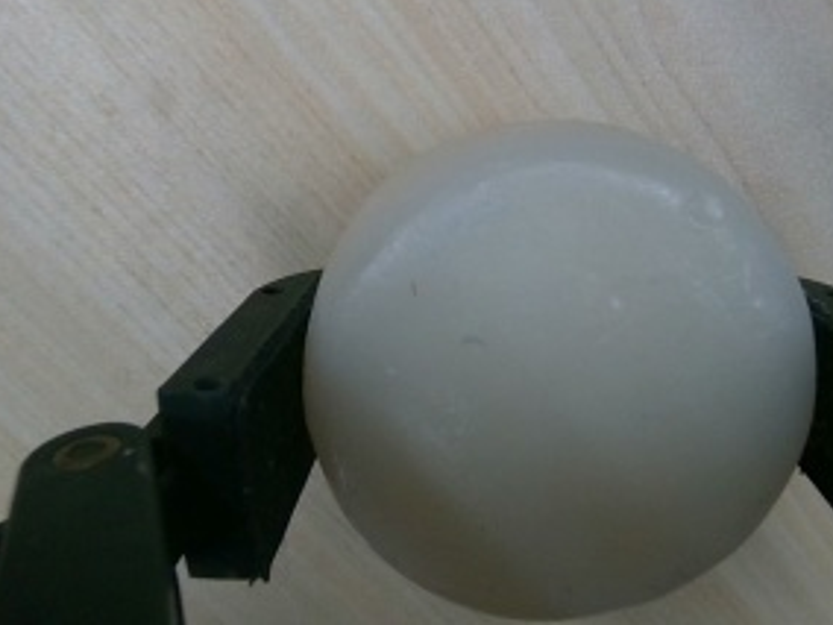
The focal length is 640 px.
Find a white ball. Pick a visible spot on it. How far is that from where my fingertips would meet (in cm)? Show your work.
Where the fingertips would meet: at (539, 309), depth ≈ 11.2 cm
White ball: at (561, 362), depth ≈ 7.2 cm
Ahead = object depth - fingertip depth = 7.2 - 11.2 = -4.0 cm
Right of the fingertips ≈ -0.1 cm
Down from the fingertips ≈ 0.4 cm
Distance = sqrt(ahead^2 + right^2 + down^2) = sqrt((-4.0)^2 + (-0.1)^2 + 0.4^2) = 4.0 cm
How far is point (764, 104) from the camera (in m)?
0.110
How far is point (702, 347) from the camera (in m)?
0.073
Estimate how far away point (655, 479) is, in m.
0.075
